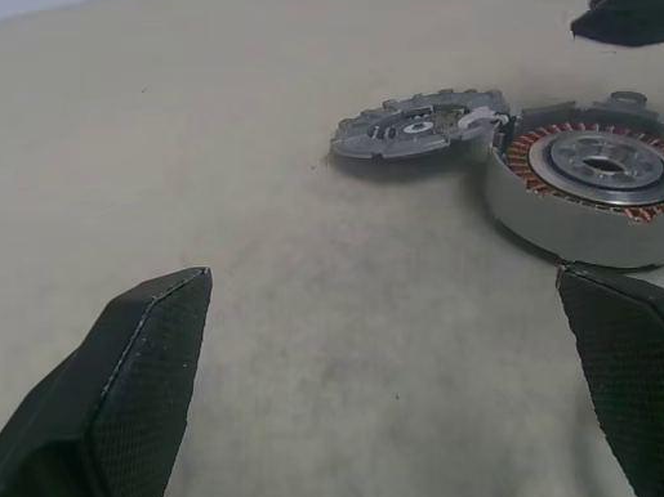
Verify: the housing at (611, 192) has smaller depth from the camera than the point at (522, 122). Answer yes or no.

yes

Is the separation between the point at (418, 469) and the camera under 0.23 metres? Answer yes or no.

yes

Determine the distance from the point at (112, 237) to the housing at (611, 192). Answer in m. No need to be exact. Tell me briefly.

I'd say 0.17 metres.

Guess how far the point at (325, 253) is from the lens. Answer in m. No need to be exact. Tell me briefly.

0.17 metres.

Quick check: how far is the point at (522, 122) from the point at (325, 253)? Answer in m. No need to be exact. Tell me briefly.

approx 0.09 metres

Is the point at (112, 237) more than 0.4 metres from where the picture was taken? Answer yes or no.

no

